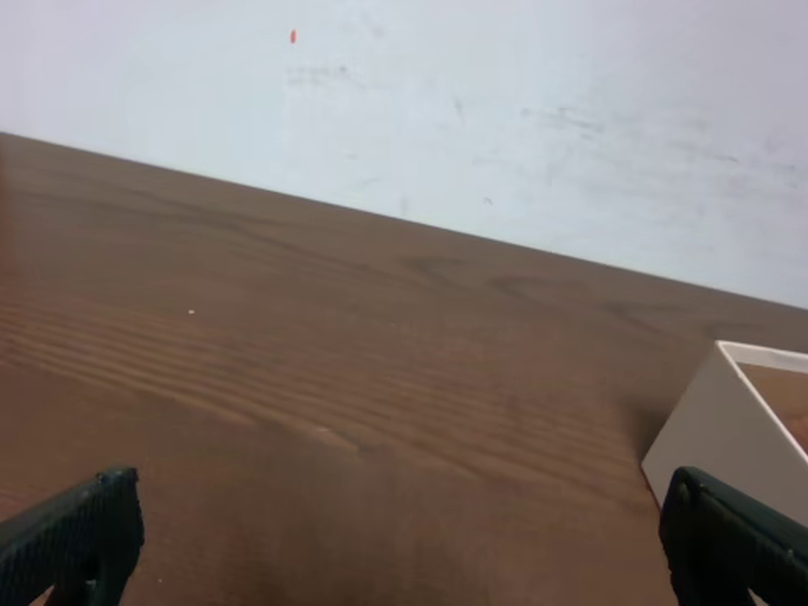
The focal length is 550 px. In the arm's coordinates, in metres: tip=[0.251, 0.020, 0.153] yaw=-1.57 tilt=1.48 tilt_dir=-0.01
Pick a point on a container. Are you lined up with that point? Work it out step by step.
Container: at (728, 445)
Going straight down, the gripper lands: below the picture
Gap right in the picture ≈ 0.189 m
Gap up in the picture ≈ 0.135 m
Picture right, in the arm's axes = (cos(yaw), sin(yaw)) = (cos(-1.57), sin(-1.57)) = (0.001, -1.000)
Picture up, in the arm's axes = (-sin(yaw), cos(yaw)) = (1.000, 0.001)
Move = gap right * picture right + gap up * picture up = 0.189 * (0.001, -1.000) + 0.135 * (1.000, 0.001) = (0.135, -0.189) m
New position = tip + move = (0.251, 0.020) + (0.135, -0.189) = (0.386, -0.169) m
Length of the move = sqrt(0.135^2 + (-0.189)^2) = 0.232 m
Lined up (within 0.02 m)? 0.232 >= 0.02, so no
